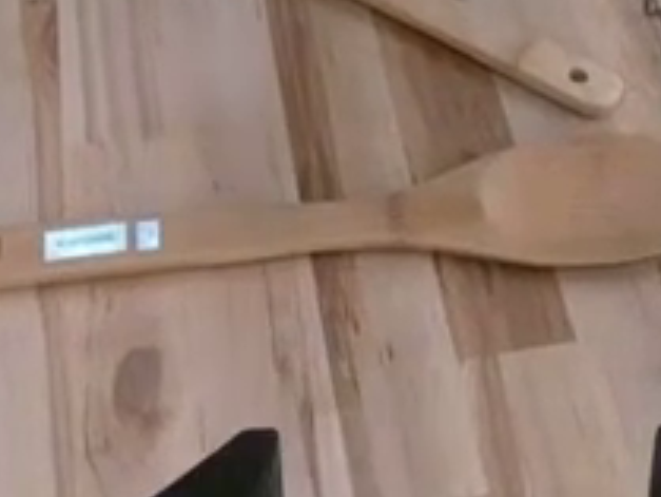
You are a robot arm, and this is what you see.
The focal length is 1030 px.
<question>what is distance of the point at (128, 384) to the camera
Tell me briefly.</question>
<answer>I'd say 351 mm.</answer>
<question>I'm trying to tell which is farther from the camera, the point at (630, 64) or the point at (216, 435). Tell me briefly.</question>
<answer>the point at (630, 64)</answer>
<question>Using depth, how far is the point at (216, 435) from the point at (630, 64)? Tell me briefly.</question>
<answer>Roughly 234 mm in a straight line.</answer>
